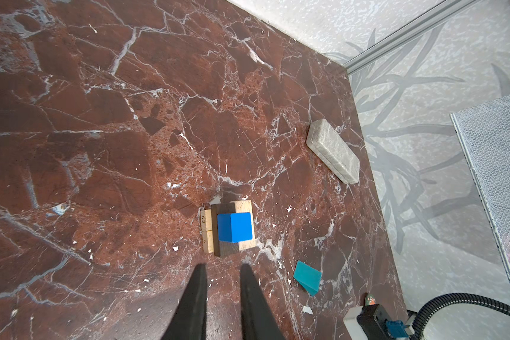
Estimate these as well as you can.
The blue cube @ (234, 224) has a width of 0.040 metres.
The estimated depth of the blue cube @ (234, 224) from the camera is 0.227 metres.
